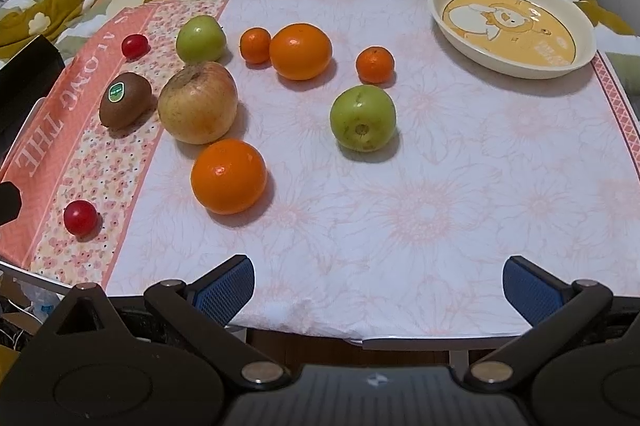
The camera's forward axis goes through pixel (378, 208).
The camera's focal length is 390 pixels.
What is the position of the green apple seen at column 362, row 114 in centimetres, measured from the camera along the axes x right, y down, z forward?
[-1.0, -4.2, 29.5]
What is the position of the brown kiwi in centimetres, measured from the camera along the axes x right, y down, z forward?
[-23.8, -7.1, 31.7]
